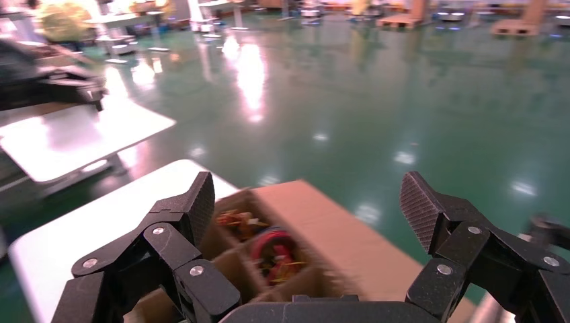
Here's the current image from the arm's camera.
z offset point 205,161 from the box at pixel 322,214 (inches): 62.2
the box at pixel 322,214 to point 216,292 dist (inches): 18.0
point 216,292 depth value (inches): 2.9
